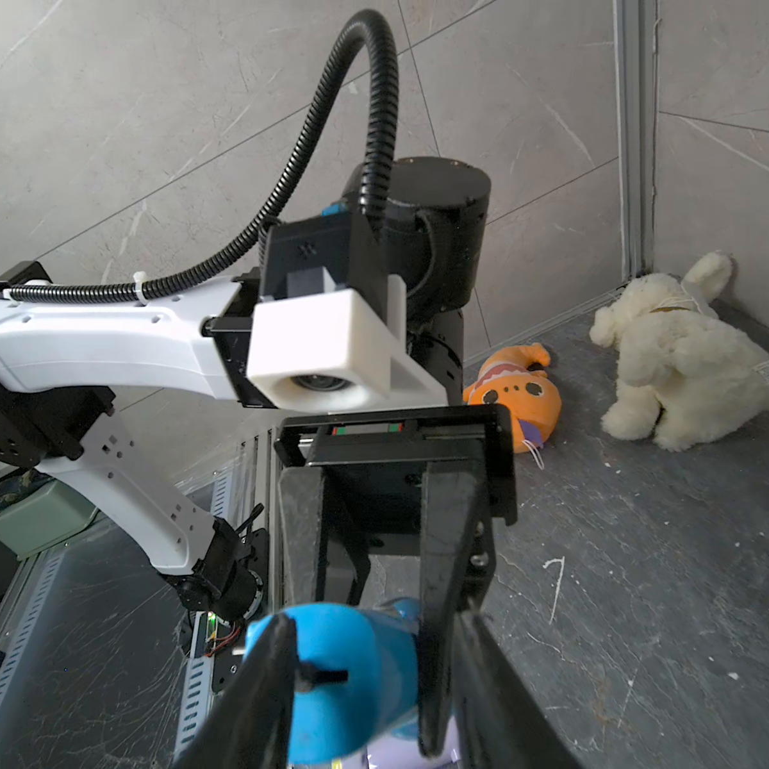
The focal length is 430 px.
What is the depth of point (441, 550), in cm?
14.3
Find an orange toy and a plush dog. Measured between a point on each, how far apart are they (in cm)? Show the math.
Orange toy: at (511, 386), depth: about 54.5 cm
Plush dog: at (694, 372), depth: about 45.0 cm
Difference across the image: about 16.4 cm
Depth difference = 54.5 - 45.0 = 9.5 cm
Straight-line distance = sqrt(difference across the image^2 + depth difference^2) = sqrt(16.4^2 + 9.5^2) = 19.0 cm
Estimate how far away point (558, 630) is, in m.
0.42
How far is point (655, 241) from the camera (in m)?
0.72
